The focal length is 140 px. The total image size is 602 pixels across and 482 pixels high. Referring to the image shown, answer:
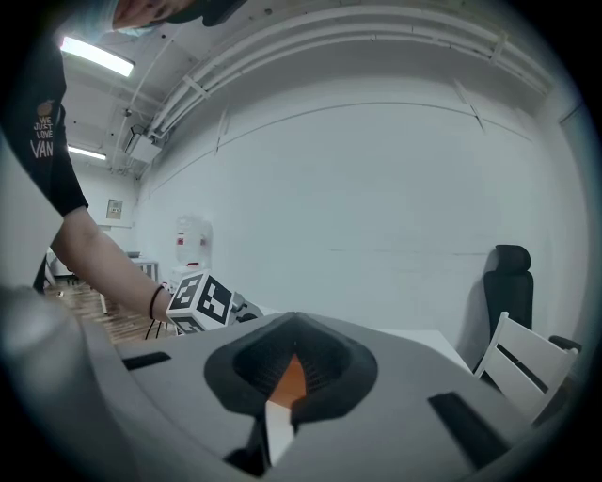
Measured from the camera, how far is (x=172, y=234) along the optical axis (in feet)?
4.857

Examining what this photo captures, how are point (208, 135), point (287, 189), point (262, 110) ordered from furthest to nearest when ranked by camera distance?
1. point (208, 135)
2. point (262, 110)
3. point (287, 189)

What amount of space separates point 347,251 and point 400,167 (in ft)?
1.964

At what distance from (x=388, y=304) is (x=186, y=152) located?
9.100 feet

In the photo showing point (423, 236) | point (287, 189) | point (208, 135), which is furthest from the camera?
point (208, 135)

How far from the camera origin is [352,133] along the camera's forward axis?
0.776 m

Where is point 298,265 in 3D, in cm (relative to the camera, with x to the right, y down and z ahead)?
(-1.1, 15.5, 87.9)

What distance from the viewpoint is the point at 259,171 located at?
1.009m

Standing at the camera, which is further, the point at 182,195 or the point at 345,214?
the point at 182,195

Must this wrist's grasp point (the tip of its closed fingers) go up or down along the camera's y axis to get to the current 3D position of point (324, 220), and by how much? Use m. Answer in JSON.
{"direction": "up", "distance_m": 0.174}

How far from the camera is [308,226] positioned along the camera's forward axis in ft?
2.829

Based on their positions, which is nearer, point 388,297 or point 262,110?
point 388,297

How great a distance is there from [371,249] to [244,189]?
3.295 feet

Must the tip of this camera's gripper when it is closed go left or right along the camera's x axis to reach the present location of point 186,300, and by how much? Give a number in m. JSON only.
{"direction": "left", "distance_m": 0.135}

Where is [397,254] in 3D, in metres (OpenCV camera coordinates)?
(0.527, 0.074, 0.685)

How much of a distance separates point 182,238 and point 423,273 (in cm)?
169.0

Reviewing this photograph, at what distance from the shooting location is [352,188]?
0.779m

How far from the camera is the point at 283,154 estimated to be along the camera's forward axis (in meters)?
0.940

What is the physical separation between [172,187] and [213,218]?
1.243 metres

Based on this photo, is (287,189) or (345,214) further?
(287,189)

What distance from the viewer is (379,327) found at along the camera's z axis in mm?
693

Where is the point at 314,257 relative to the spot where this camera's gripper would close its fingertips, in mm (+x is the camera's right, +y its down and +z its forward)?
(92, 45, 739)

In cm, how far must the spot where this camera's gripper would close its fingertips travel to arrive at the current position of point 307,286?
78.4

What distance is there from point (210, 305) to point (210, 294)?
0.050 feet

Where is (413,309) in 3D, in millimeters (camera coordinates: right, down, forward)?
(637, 385, 632)

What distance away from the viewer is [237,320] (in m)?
0.212

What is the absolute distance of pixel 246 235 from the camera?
1.024m
